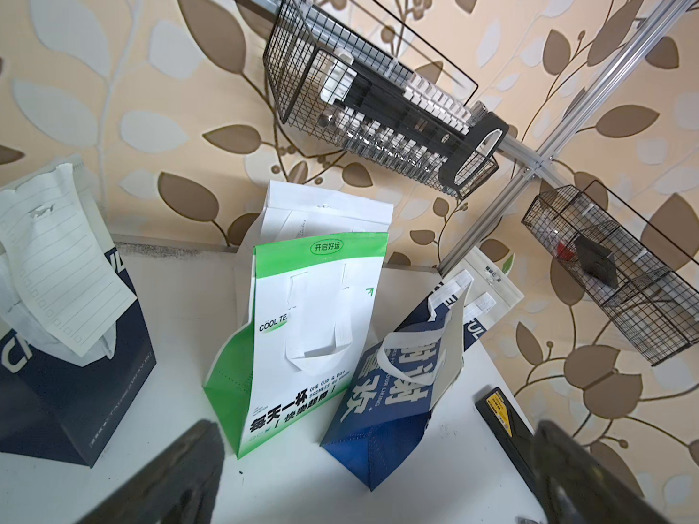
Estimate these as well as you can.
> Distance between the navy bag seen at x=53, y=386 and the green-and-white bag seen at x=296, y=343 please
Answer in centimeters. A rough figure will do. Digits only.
21
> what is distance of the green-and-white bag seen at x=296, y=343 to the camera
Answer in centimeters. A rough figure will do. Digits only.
39
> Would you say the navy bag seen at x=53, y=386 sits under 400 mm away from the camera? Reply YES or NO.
YES
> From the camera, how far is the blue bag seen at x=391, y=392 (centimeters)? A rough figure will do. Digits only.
44
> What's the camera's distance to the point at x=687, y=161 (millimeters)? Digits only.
574
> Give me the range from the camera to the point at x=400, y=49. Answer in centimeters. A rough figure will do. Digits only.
51
